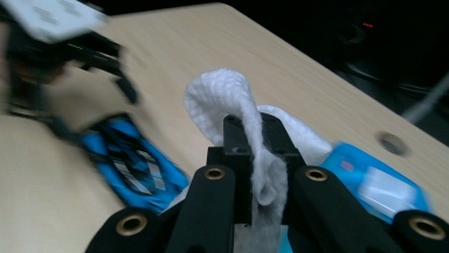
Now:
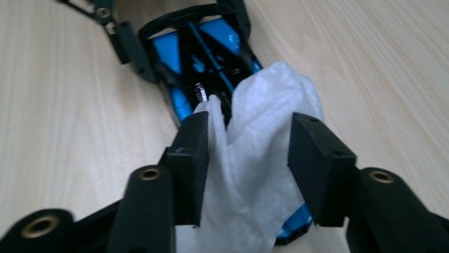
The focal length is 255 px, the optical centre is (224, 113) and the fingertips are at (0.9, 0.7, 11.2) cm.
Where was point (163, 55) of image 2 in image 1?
[91, 146]
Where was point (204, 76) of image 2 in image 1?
[121, 154]
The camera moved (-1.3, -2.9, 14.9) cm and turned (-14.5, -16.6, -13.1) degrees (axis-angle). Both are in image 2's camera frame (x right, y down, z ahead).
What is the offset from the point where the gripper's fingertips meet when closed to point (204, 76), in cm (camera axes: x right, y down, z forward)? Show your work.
In image 1: (121, 154)
Lens distortion: small
Corrected for the turn = (121, 154) rotated by (14.5, 16.6, 13.1) degrees = (201, 74)
Parallax in x = 201 - 204 = -3 px, too small to triangulate
Estimated depth ≈ 15.0 cm
Right of the camera = (x - centre x) × depth / focal length = (204 - 224) × 15.0 / 255 = -1.2 cm
Down from the camera = (y - centre y) × depth / focal length = (76 - 113) × 15.0 / 255 = -2.2 cm
From the fingertips = (right, down, depth) - fingertips = (-1.2, -2.2, 15.0) - (0.9, 0.7, 11.2) = (-2.1, -2.9, 3.8) cm
Between the fingers? no
